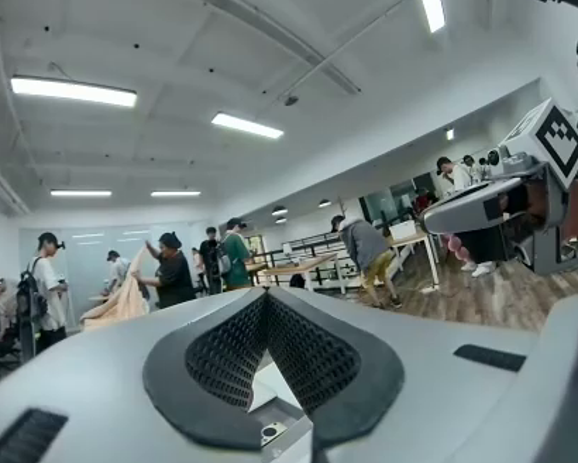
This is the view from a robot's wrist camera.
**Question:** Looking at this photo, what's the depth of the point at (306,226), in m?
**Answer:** Somewhere near 8.066 meters.

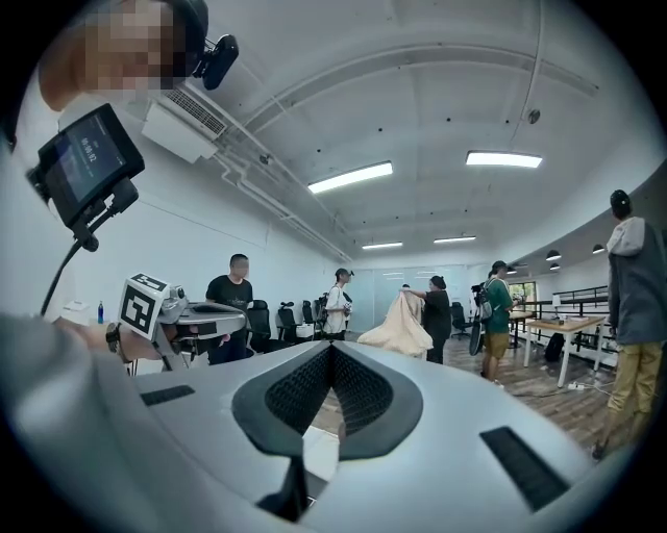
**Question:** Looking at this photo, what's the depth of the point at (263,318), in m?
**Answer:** Somewhere near 2.664 meters.

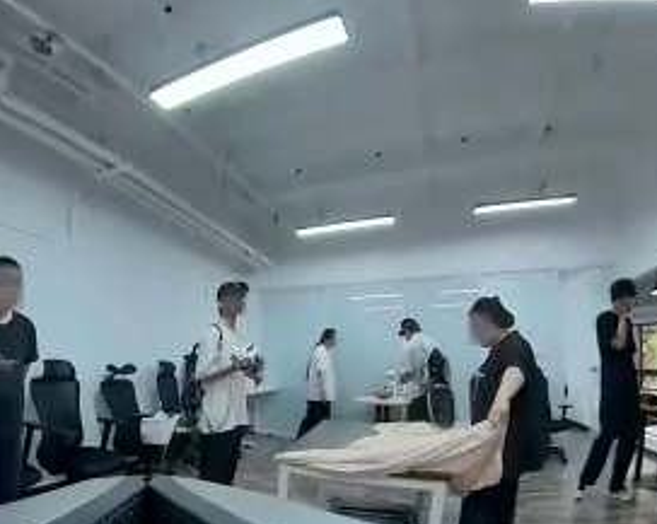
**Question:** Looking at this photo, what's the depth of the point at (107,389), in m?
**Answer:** Somewhere near 2.756 meters.

